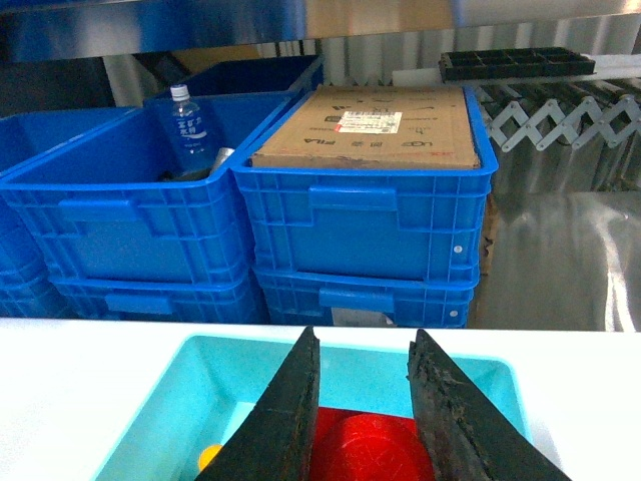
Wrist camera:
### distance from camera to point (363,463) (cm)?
7.9 cm

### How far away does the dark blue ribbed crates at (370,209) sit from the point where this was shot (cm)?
47.6 cm

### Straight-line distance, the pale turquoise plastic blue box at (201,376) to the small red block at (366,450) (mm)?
385 mm

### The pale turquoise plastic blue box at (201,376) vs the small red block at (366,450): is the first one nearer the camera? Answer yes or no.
No

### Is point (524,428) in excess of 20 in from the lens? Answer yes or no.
No

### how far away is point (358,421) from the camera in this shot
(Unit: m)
0.090 m

